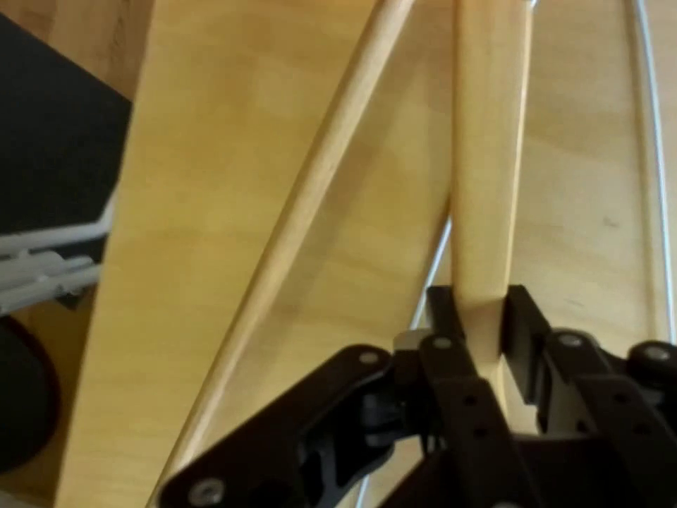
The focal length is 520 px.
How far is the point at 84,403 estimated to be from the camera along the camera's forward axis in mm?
206

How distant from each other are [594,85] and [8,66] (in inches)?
43.12

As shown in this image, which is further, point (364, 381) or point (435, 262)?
point (435, 262)

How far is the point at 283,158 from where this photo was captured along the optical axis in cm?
18.2

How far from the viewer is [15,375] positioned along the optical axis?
1013 mm

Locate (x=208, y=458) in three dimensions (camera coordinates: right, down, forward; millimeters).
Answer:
(-22, 35, 91)

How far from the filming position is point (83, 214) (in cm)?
96.2

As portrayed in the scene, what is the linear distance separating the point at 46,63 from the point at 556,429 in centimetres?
110.5

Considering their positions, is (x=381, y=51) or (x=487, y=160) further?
(x=381, y=51)

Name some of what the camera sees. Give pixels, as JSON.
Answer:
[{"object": "light-brown wooden hanger", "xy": [489, 154]}]

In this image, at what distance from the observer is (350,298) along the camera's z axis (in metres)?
0.186

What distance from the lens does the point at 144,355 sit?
7.88 inches

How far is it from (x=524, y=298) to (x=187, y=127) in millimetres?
127

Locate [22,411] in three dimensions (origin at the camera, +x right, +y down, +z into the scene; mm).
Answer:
(-585, 295, 1024)

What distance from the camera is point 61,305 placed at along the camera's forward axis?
1004mm

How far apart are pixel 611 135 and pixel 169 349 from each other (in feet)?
0.572

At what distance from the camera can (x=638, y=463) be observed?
7.5 centimetres

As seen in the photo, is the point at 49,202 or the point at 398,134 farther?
the point at 49,202
